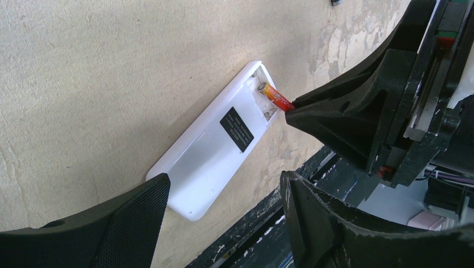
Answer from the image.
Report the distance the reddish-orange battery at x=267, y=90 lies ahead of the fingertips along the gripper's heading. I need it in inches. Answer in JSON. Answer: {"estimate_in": 3.2}
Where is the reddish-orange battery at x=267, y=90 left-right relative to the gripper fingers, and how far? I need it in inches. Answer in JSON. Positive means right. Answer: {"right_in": 1.2}
